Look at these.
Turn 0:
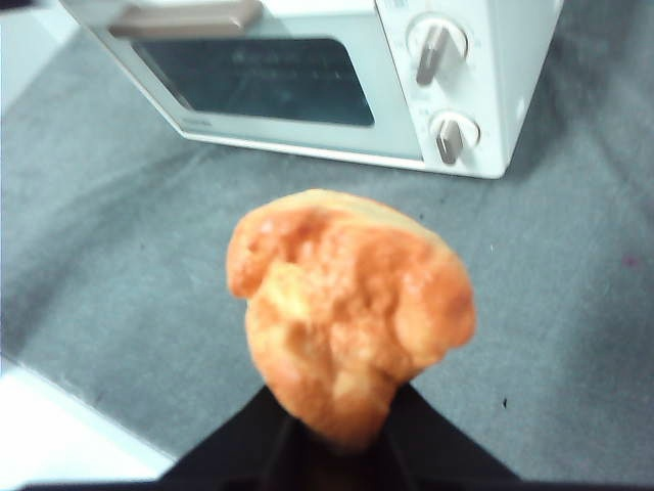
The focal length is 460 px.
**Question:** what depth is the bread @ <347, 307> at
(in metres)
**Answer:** 0.081 m

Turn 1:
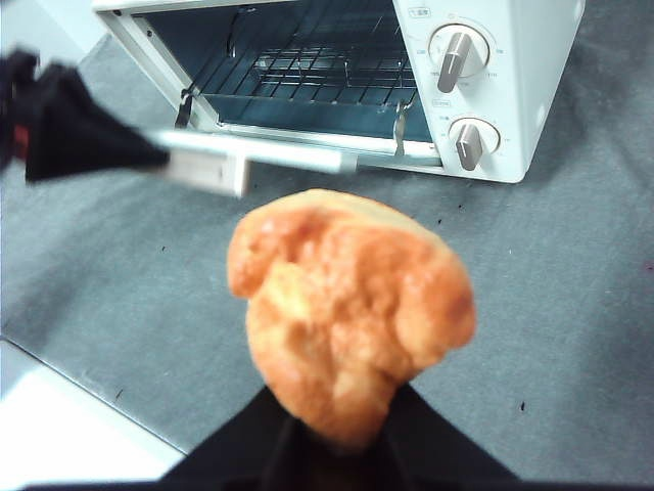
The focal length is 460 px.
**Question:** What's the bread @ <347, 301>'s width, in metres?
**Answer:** 0.044 m

